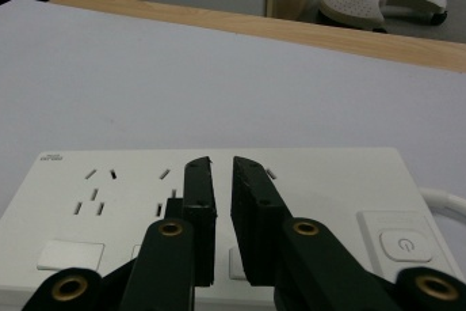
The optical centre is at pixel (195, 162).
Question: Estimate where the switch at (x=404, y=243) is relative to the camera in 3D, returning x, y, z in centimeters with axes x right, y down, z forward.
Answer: 8.6, 3.4, 12.1

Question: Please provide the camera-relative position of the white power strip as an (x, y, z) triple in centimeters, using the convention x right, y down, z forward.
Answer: -5.6, 2.0, 15.7

